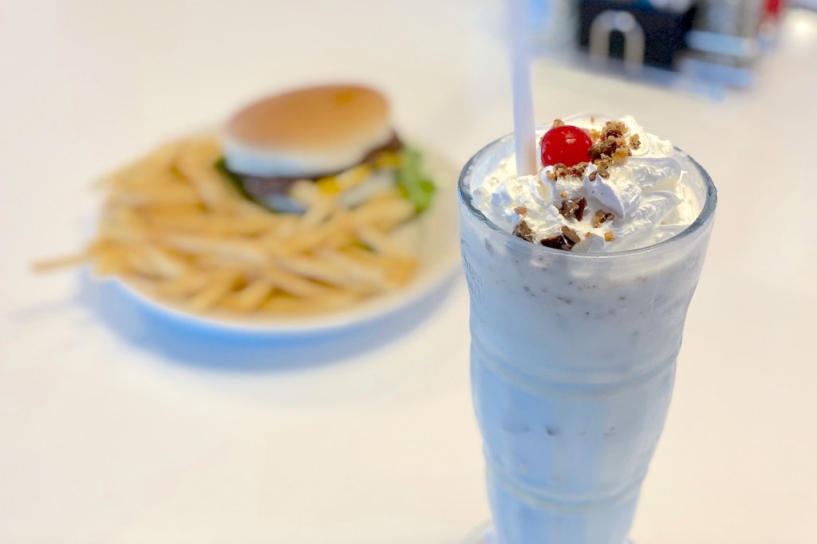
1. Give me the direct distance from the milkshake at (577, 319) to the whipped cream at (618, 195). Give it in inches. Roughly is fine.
About 2 in
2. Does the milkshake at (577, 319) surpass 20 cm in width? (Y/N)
N
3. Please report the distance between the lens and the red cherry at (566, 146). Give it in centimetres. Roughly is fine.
About 40 cm
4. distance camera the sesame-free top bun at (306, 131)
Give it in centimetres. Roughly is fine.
About 71 cm
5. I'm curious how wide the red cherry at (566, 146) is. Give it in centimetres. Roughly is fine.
About 2 cm
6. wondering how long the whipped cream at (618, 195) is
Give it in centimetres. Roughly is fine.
About 8 cm
